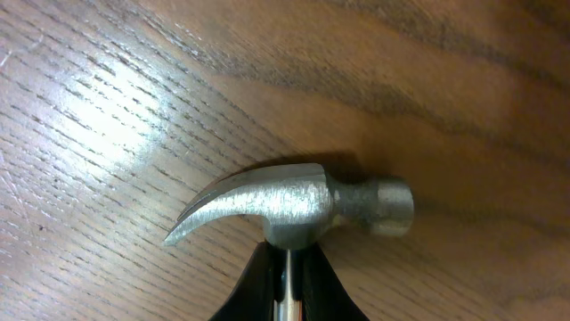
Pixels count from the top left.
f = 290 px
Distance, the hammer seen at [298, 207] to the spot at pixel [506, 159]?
6.0 cm

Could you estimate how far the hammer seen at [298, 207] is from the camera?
7.9 cm

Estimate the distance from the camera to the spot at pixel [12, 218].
10.0 cm

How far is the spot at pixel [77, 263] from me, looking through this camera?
10.6 cm

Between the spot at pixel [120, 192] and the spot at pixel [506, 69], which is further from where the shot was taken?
the spot at pixel [120, 192]

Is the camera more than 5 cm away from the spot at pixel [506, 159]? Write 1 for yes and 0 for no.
1

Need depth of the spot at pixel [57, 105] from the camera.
8.4 cm

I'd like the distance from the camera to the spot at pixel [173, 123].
8.4 cm

